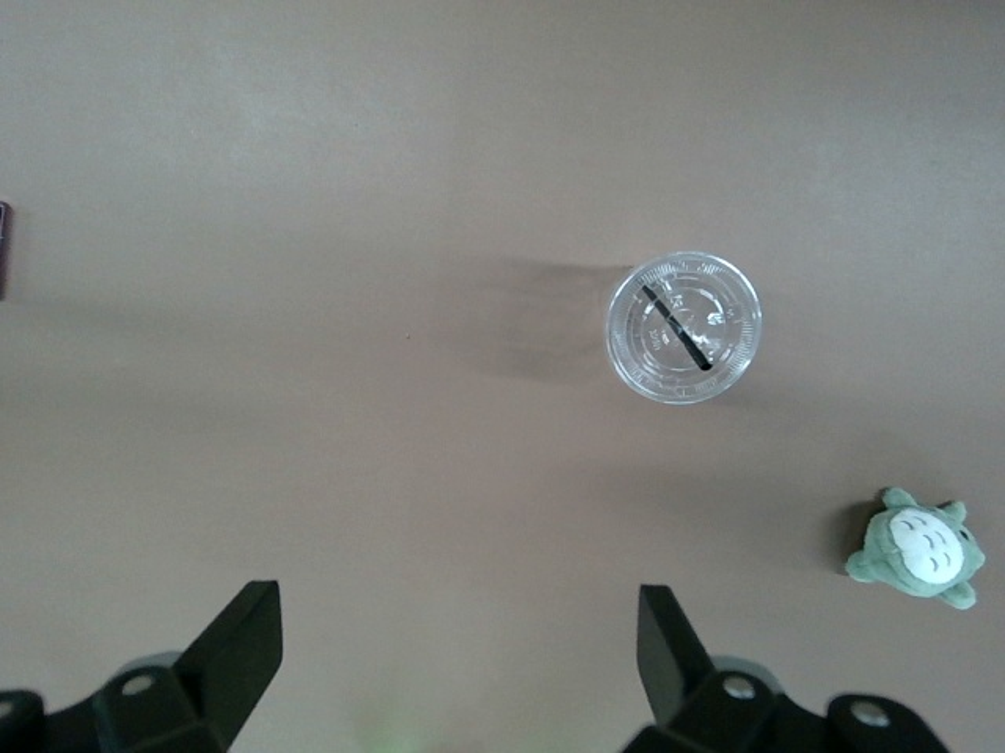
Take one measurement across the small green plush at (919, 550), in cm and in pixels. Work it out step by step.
Real size: about 7.6 cm
Edges: (907, 594), (931, 509)
Size in pixels = sqrt((931 - 907)^2 + (594 - 509)^2) = 88 px
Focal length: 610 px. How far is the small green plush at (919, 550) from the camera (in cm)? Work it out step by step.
Depth = focal length * real size / size in pixels = 610 * 7.6 / 88 = 52.7 cm
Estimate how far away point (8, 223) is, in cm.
51.6
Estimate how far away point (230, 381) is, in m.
0.547
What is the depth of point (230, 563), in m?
0.594
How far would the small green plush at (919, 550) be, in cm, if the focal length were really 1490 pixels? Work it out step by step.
Depth = focal length * real size / size in pixels = 1490 * 7.6 / 88 = 128.7 cm
